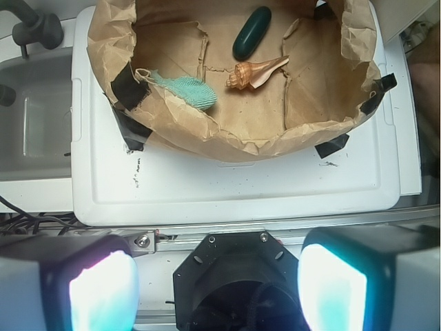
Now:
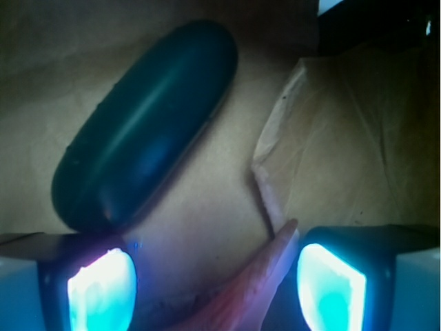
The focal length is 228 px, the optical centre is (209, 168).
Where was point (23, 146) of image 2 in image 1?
[229, 25]
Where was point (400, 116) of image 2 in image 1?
[330, 41]
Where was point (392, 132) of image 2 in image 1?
[327, 45]
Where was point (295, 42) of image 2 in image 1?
[306, 15]
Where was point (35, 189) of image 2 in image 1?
[229, 35]
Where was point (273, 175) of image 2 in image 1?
[287, 46]
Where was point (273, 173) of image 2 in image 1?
[287, 45]
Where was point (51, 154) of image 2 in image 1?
[235, 29]
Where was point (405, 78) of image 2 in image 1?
[332, 29]
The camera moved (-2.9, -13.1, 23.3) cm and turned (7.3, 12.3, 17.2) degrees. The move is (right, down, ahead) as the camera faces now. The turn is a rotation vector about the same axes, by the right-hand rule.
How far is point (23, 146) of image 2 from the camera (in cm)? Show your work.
In image 1: (229, 25)
Lens distortion: too large to triangulate
Estimated depth ≈ 6.7 cm
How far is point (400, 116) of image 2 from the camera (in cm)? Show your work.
In image 1: (330, 41)
Lens distortion: too large to triangulate
Estimated depth ≈ 7.6 cm
